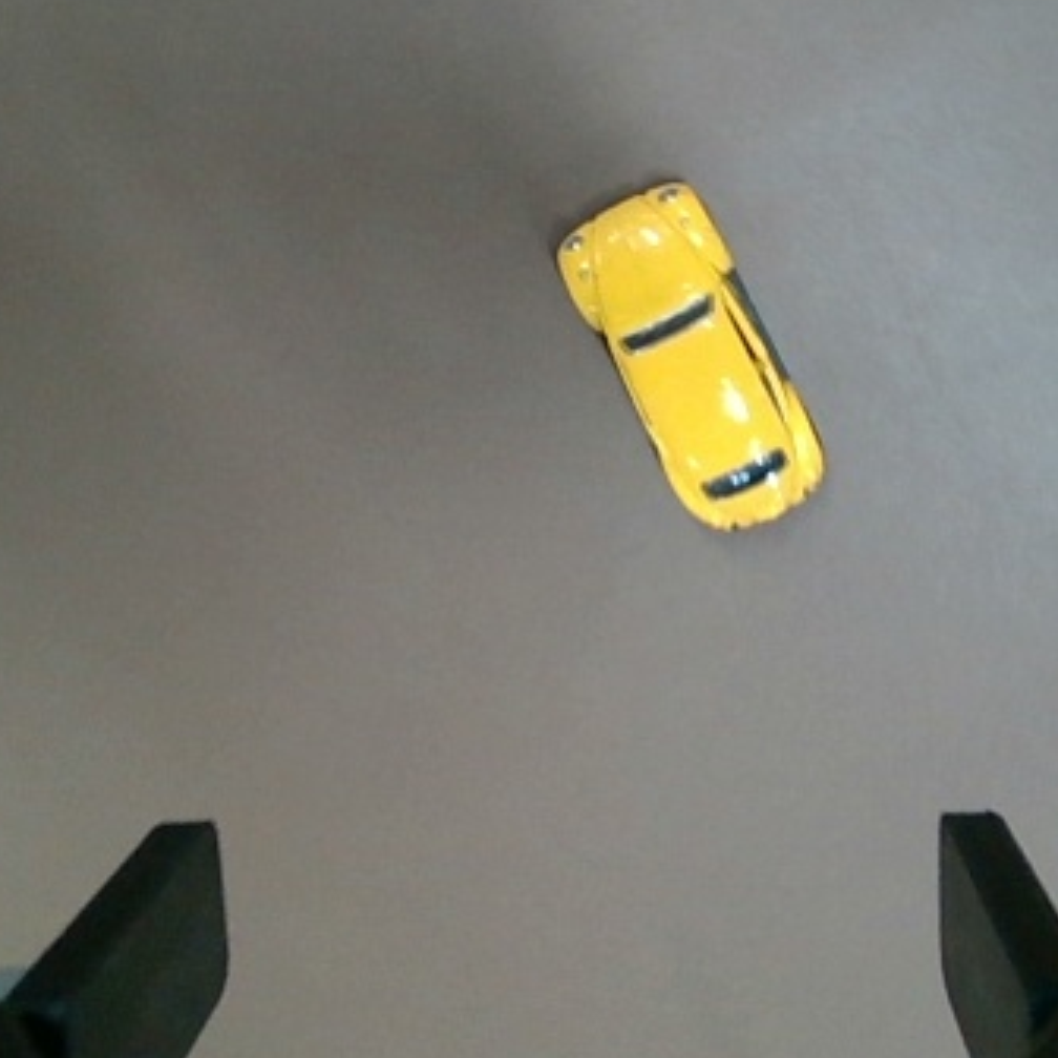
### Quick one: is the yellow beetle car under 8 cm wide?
Yes.

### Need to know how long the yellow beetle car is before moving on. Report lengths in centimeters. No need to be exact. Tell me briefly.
The longest measurement of the yellow beetle car is around 10 cm.

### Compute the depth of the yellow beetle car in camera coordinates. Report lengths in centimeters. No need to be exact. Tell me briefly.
The distance between the lens and the yellow beetle car is 34 cm.

